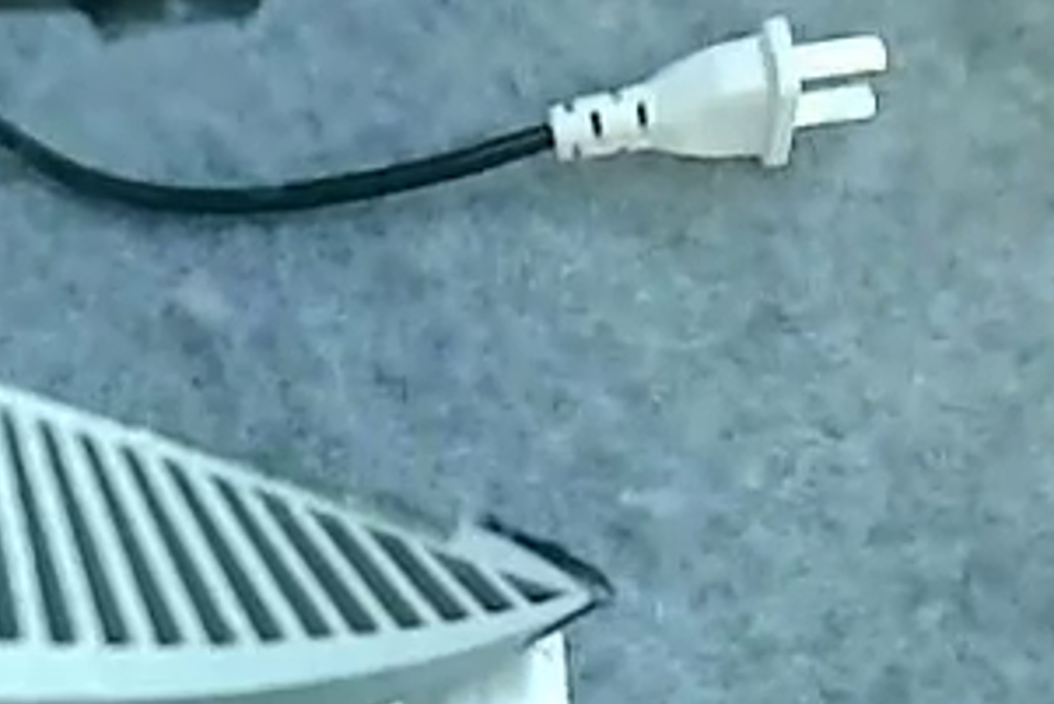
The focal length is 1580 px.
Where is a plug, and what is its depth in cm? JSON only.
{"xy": [740, 99], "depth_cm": 24.3}
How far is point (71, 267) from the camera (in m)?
0.23
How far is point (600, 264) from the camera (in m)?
0.24
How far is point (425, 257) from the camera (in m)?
0.24
